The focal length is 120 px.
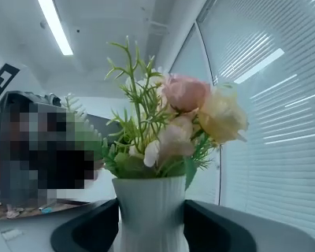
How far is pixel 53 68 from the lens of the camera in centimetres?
261.6

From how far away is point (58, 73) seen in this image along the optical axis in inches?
110.10

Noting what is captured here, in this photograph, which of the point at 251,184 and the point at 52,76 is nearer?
the point at 251,184

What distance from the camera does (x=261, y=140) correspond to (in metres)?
0.42

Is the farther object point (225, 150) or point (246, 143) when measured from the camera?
point (225, 150)

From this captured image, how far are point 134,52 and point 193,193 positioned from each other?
308.3 centimetres

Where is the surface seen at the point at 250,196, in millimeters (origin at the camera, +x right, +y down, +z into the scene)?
(434, 308, 406)

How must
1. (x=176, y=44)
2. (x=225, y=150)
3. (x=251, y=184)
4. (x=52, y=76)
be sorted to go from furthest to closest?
(x=52, y=76) > (x=176, y=44) > (x=225, y=150) > (x=251, y=184)

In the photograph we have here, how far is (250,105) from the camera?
1.622 feet

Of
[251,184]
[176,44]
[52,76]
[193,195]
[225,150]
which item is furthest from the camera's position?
[52,76]

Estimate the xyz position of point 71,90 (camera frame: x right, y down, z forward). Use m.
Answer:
(-2.267, -1.023, 2.740)

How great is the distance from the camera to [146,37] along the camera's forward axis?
7.474ft

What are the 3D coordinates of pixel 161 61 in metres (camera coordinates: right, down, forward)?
(0.075, -1.311, 2.328)

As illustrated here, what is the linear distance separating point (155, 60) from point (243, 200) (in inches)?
130.01

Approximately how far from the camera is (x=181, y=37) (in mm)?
1358

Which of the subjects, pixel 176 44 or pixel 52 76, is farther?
pixel 52 76

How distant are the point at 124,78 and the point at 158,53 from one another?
1.11 m

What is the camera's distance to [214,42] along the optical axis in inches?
30.73

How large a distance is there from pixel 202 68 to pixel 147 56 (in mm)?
2358

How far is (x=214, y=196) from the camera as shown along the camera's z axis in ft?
2.04

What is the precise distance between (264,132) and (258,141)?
0.159ft

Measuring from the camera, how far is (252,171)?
434 millimetres

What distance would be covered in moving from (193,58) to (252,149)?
38.99 inches
